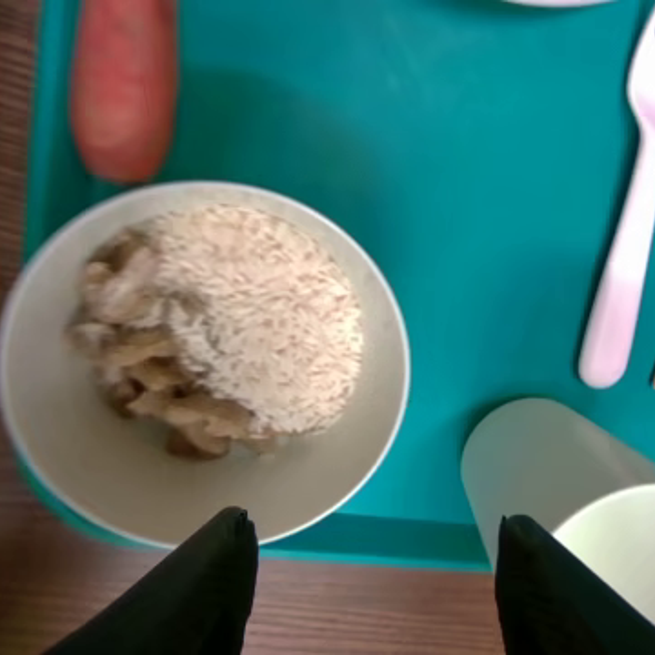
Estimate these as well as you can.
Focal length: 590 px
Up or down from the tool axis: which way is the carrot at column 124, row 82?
Shift up.

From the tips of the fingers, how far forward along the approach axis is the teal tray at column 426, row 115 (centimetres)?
15.1 centimetres along the approach axis.

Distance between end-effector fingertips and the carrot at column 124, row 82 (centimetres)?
I estimate 14.3 centimetres.

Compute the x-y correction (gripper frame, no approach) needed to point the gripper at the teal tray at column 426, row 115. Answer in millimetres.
It's 18 millimetres right and 48 millimetres up.

